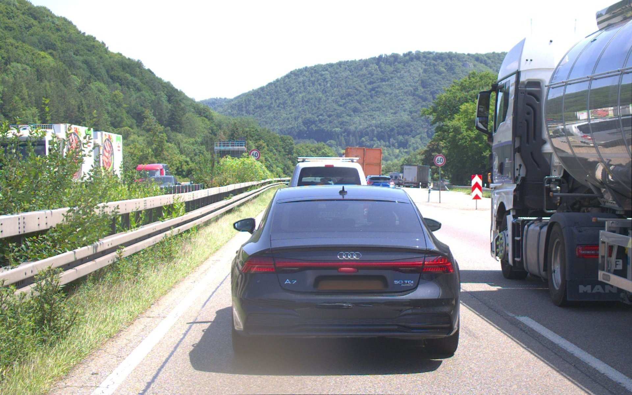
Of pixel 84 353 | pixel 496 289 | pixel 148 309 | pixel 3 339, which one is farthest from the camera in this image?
pixel 496 289

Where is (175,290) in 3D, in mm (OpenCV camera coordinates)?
(-1768, 1226, 14402)

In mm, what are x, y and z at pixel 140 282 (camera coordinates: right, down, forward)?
(-2061, 1049, 13360)

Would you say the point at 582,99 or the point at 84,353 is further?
the point at 582,99

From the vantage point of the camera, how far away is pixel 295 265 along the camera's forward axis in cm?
830

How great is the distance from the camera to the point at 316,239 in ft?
27.5

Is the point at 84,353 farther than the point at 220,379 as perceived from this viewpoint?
Yes

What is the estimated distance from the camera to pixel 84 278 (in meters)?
12.4

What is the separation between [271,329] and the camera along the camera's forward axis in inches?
323

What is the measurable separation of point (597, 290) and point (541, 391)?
4.51m

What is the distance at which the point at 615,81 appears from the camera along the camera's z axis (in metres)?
11.7

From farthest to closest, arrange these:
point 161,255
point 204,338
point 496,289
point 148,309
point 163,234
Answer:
point 163,234
point 161,255
point 496,289
point 148,309
point 204,338

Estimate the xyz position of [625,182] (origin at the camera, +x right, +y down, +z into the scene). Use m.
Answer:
(3.62, -0.13, 13.08)

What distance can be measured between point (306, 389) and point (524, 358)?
2.20 m

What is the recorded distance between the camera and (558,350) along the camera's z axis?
31.9ft

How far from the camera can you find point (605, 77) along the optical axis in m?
12.1

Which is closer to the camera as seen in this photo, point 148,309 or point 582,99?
point 148,309

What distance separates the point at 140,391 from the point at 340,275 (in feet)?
5.49

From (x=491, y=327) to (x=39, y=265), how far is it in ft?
14.5

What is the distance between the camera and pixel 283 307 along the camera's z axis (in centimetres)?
835

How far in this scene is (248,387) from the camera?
26.1 feet

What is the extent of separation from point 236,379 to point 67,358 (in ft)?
4.31

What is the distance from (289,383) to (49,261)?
378 centimetres
